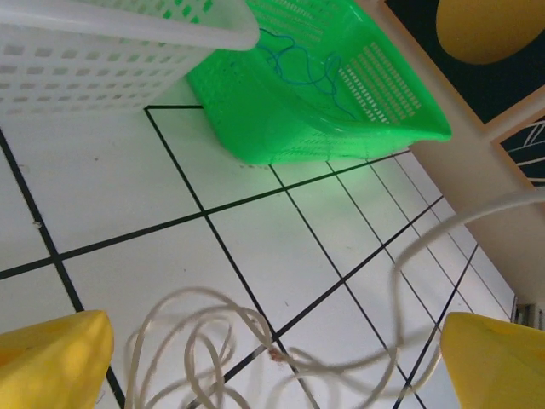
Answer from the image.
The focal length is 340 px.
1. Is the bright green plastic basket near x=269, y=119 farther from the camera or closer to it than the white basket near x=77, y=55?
Farther.
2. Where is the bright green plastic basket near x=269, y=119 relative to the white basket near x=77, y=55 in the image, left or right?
Right.
